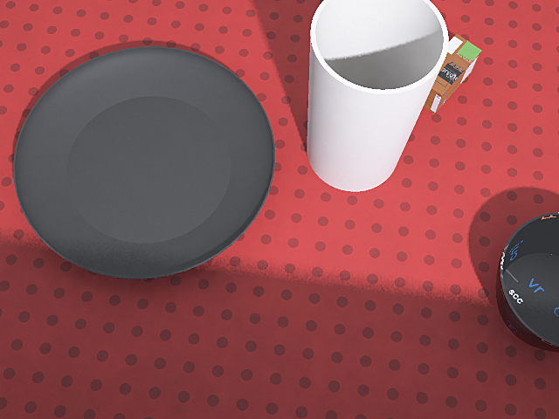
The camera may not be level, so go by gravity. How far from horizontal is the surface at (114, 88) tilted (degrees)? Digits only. 21
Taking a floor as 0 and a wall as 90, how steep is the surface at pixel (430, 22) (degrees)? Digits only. 88
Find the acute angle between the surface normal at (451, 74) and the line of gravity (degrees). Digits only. 1
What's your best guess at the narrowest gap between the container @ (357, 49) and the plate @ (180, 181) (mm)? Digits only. 36
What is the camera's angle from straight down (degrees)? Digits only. 23
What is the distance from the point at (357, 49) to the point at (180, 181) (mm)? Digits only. 239
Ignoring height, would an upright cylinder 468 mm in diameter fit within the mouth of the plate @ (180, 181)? no
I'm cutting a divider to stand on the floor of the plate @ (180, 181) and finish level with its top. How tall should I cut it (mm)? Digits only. 28
